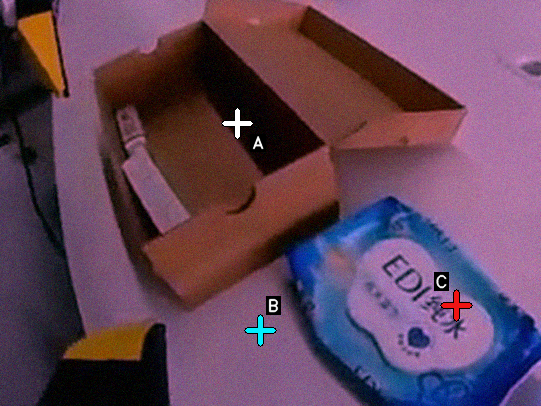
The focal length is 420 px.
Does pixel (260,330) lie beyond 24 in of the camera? no
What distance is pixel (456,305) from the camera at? 10.1 in
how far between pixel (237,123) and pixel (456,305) 12.5 in
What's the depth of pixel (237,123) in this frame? 18.7 in
